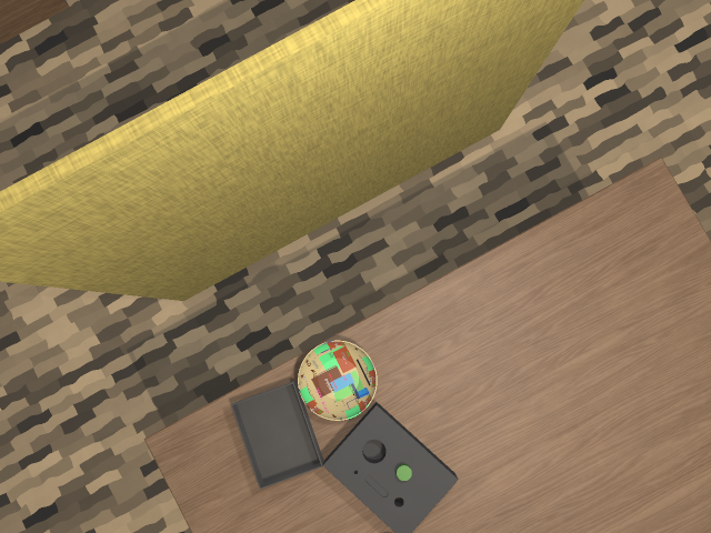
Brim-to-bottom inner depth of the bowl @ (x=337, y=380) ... 32 millimetres
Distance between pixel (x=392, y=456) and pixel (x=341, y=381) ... 143 millimetres
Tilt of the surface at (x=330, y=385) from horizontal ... 0°
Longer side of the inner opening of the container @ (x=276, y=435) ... 134 millimetres
